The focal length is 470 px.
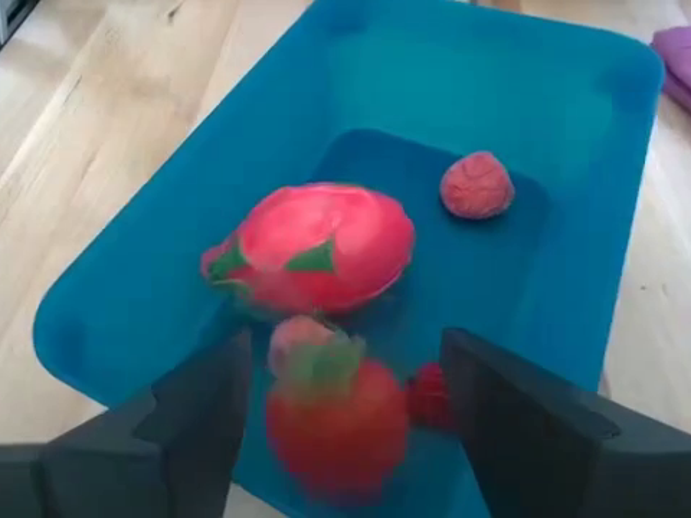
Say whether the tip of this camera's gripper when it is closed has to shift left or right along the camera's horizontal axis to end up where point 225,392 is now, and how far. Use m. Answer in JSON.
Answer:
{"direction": "left", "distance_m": 0.022}

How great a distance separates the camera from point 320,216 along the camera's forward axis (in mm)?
149

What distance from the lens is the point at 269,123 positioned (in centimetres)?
18.6

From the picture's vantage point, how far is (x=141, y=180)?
225 mm

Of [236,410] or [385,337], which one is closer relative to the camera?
[236,410]

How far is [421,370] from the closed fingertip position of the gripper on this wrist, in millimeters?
62

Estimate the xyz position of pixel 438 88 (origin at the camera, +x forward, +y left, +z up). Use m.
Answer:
(0.214, -0.041, 0.077)

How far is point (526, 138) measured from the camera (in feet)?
0.691

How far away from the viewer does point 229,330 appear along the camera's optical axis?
0.177 m

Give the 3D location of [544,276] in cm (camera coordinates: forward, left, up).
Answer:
(18.8, -7.7, -0.7)

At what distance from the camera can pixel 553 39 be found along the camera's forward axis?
17.9 cm

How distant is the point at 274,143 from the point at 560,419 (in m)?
0.157

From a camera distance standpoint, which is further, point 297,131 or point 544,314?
point 297,131

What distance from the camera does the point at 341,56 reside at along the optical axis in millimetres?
216

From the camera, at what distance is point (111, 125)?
0.249m

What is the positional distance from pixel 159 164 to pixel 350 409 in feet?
0.563

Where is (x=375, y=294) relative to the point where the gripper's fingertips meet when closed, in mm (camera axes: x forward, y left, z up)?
(51, -8, 7)

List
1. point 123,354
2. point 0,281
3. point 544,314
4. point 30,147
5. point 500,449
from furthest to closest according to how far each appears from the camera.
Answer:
point 30,147, point 0,281, point 544,314, point 123,354, point 500,449

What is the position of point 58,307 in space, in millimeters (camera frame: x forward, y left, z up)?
(115, 75, -13)

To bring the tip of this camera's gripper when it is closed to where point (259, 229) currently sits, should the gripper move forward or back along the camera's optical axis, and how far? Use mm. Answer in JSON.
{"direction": "forward", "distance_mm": 39}

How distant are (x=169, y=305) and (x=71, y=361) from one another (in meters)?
0.042

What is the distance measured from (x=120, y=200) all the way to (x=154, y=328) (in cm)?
9.5

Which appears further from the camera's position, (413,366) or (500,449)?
(413,366)

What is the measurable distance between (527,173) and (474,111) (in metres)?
0.038

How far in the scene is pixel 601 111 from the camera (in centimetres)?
18.6

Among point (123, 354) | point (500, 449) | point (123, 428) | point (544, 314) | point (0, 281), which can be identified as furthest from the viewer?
point (0, 281)

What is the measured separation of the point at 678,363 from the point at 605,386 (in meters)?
0.029
